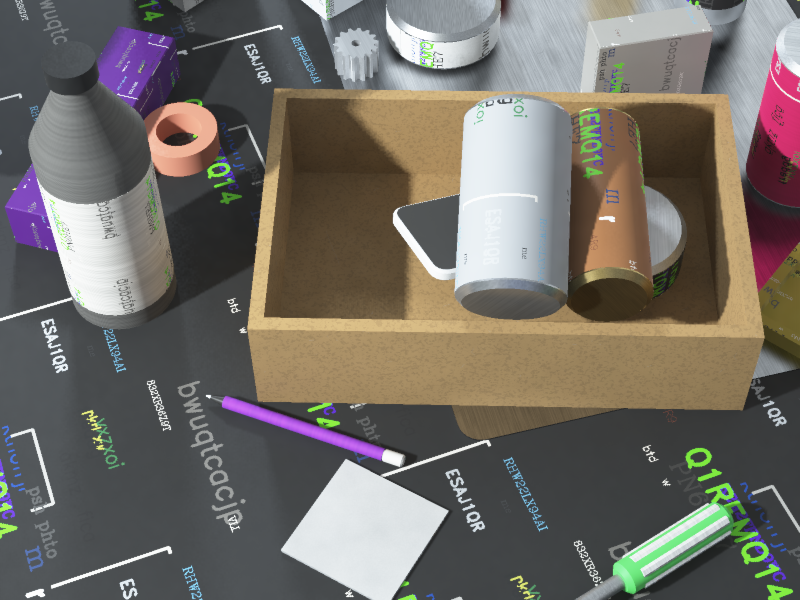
What's the camera's distance to the pen near x=310, y=430 (m)? Just the number.

0.921

Please report the distance between the lens and the screwdriver near x=666, y=551. I need it in m. Just the number.

0.853

Now find how far the surface at x=96, y=141 is from the can near x=514, y=208. I need it in m. Just the number.

0.241

How far away does the surface at x=139, y=171 sit from the point where this was shot (m)? Just the number.

0.888

how about the can near x=514, y=208, is it farther than 0.38 m from the camera
(Y/N)

Y

So how far away from us is the surface at x=582, y=162 in this picture (m)? Just the number.

0.929

Tell me how far into the scene the surface at x=114, y=273 sits, measured from the camera. I need it in m. Just the number.

0.934

